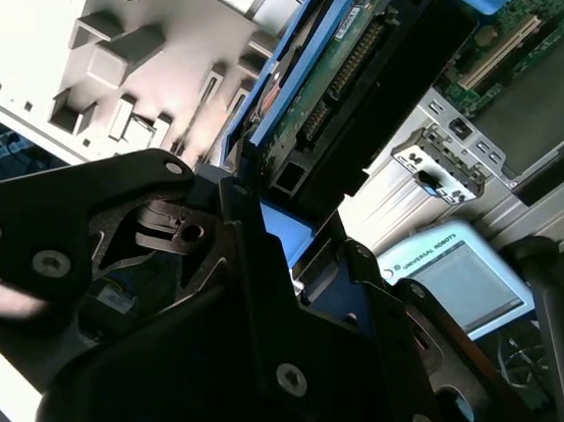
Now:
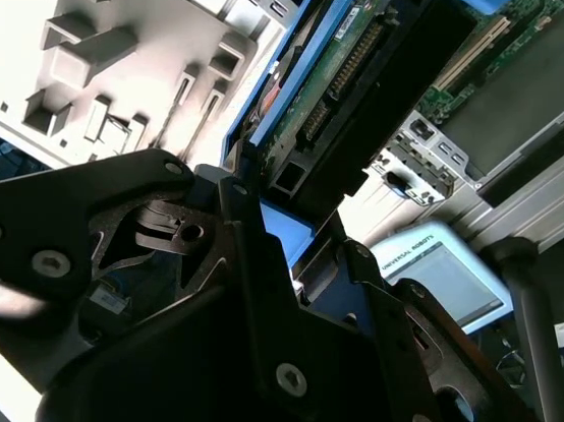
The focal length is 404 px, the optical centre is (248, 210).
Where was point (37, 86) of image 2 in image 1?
[62, 85]
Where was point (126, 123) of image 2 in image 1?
[151, 122]
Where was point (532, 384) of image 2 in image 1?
[553, 383]
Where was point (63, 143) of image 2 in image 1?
[86, 143]
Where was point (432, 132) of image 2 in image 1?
[470, 131]
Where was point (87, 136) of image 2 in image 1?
[111, 135]
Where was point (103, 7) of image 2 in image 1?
[131, 6]
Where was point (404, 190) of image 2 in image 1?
[435, 189]
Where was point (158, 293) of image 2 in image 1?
[165, 293]
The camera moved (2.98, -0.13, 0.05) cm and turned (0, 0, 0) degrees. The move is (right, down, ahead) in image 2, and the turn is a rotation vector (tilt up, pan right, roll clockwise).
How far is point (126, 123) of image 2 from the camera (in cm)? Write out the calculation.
In image 1: (151, 122)
Lens distortion: small
With the camera's turn undone = (151, 122) rotated by (0, 0, 0) degrees = (151, 122)
Disparity in x = 151 − 126 = 25 px
Pixels from centre = 151 − 248 = -97 px
Depth = (focal length × move right − pixels from centre × move ahead) / disparity = (404 × 2.98 − (-97) × 0.05) / 25 = (1203.92 − (-4.85)) / 25 = 1208.77 / 25 = 48.4 cm
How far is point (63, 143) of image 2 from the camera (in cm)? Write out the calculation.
In image 1: (86, 143)
Lens distortion: small
With the camera's turn undone = (86, 143) rotated by (0, 0, 0) degrees = (86, 143)
Disparity in x = 86 − 63 = 23 px
Pixels from centre = 86 − 248 = -162 px
Depth = (focal length × move right − pixels from centre × move ahead) / disparity = (404 × 2.98 − (-162) × 0.05) / 23 = (1203.92 − (-8.1)) / 23 = 1212.02 / 23 = 52.7 cm
